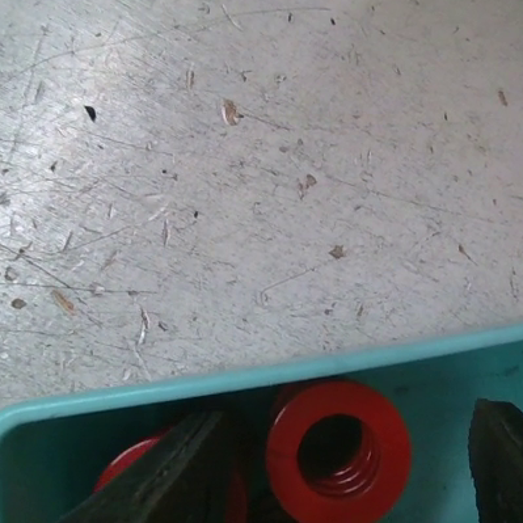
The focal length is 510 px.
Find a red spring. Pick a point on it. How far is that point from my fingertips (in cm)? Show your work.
Where the fingertips would meet: pixel (341, 434), depth ≈ 9.6 cm
Red spring: pixel (328, 484), depth ≈ 10.7 cm
Ahead = object depth - fingertip depth = 10.7 - 9.6 = 1.1 cm
Right of the fingertips ≈ -0.3 cm
Down from the fingertips ≈ 1.5 cm
Total distance = √(ahead² + right² + down²) = √(1.1² + (-0.3)² + 1.5²) = 1.9 cm
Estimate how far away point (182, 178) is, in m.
0.150
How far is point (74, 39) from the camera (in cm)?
14.9
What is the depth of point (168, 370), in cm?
14.6
